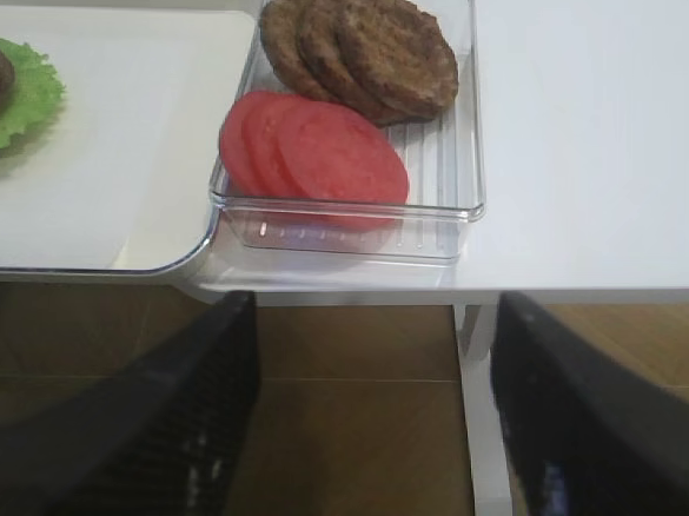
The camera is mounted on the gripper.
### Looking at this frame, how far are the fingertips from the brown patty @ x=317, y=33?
24.6cm

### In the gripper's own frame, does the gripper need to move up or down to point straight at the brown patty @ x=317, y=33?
up

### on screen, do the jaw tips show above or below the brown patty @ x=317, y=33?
below

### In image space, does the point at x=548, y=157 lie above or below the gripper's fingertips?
above

